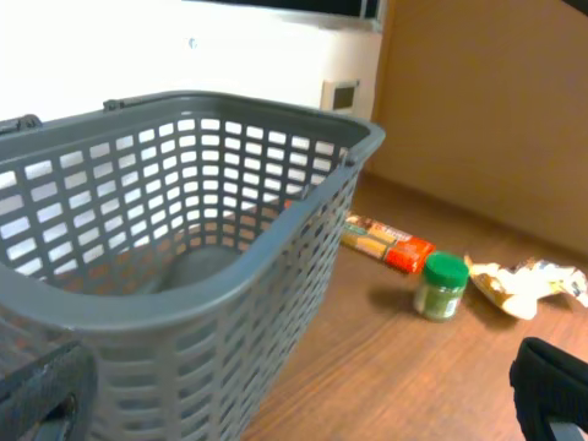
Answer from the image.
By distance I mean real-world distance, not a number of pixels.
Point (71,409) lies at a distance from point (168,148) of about 51.7cm.
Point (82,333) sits 16.1cm from the camera.
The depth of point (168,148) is 56.1cm.
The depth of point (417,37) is 95.9cm.
